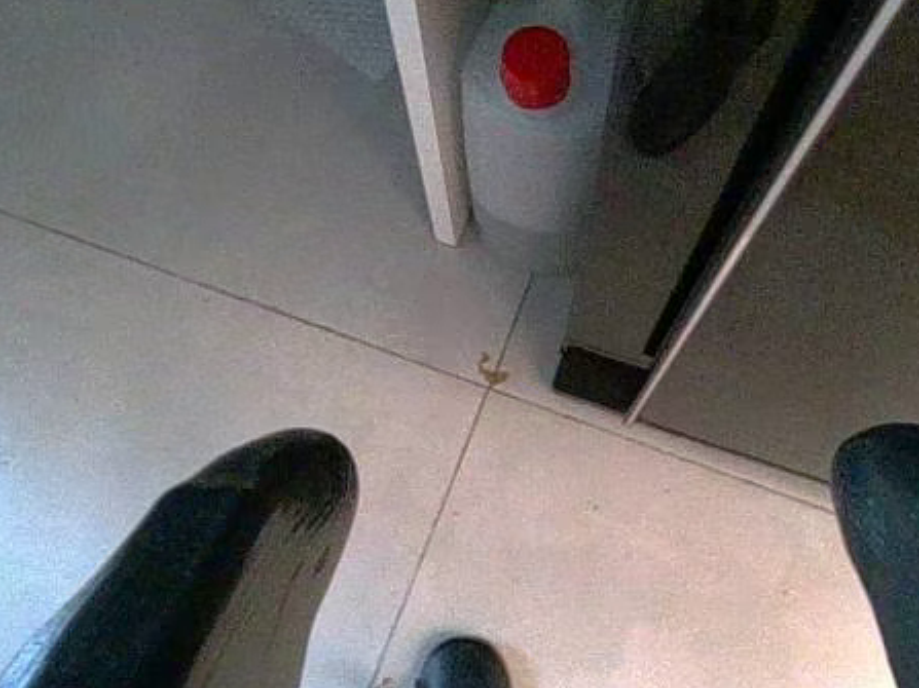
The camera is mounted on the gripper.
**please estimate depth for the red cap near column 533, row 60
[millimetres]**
That's 467mm.

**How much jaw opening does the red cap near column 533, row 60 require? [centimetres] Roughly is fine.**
Something like 4cm.

